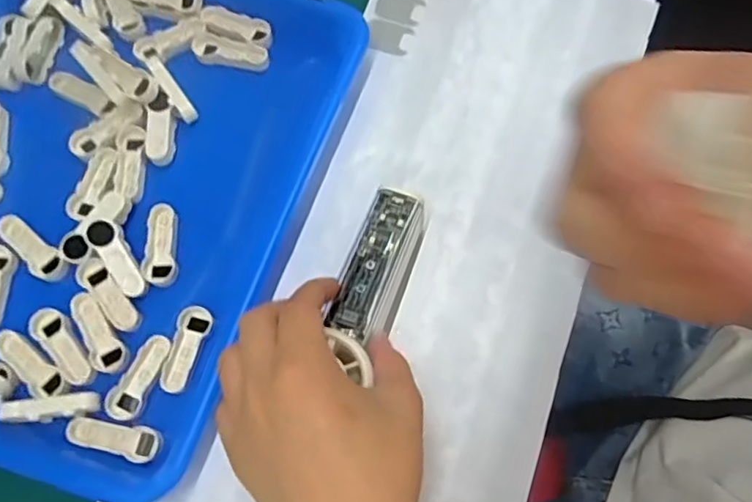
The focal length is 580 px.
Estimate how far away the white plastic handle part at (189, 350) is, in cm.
33.9
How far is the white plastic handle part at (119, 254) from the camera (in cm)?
34.4
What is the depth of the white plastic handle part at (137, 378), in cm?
33.2
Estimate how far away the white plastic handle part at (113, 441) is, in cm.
32.6
